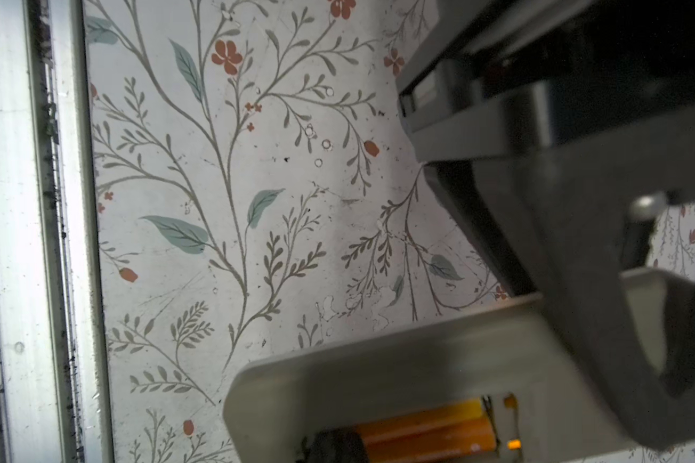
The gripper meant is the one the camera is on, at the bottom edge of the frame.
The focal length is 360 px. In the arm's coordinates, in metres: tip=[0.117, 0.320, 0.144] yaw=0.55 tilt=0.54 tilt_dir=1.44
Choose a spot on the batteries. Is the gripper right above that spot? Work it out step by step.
Batteries: pixel (426, 435)
Spot straight below the gripper: (258, 329)
Offset right in the picture ≈ 0.021 m
Offset up in the picture ≈ 0.006 m (as if seen from straight overhead; perspective puts the point's pixel below the landing spot)
Picture right, in the arm's axes = (cos(yaw), sin(yaw)) = (cos(0.55), sin(0.55)) = (0.853, 0.523)
Picture up, in the arm's axes = (-sin(yaw), cos(yaw)) = (-0.523, 0.853)
Move = offset right × picture right + offset up × picture up = 0.021 × (0.853, 0.523) + 0.006 × (-0.523, 0.853) = (0.015, 0.016) m
Target = tip + move = (0.117, 0.320) + (0.015, 0.016) = (0.132, 0.336) m
Distance to move = √(0.015² + 0.016²) = 0.022 m
Lined up (within 0.02 m)? 0.022 ≥ 0.02, so no
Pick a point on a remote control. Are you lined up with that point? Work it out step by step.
Remote control: pixel (385, 376)
Spot straight below the gripper: (258, 329)
Offset right in the picture ≈ 0.009 m
Offset up in the picture ≈ 0.021 m (as if seen from straight overhead; perspective puts the point's pixel below the landing spot)
Picture right, in the arm's axes = (cos(yaw), sin(yaw)) = (cos(0.55), sin(0.55)) = (0.853, 0.523)
Picture up, in the arm's axes = (-sin(yaw), cos(yaw)) = (-0.523, 0.853)
Move = offset right × picture right + offset up × picture up = 0.009 × (0.853, 0.523) + 0.021 × (-0.523, 0.853) = (-0.003, 0.023) m
Target = tip + move = (0.117, 0.320) + (-0.003, 0.023) = (0.114, 0.343) m
Distance to move = √((-0.003)² + 0.023²) = 0.023 m
Lined up (within 0.02 m)? 0.023 ≥ 0.02, so no
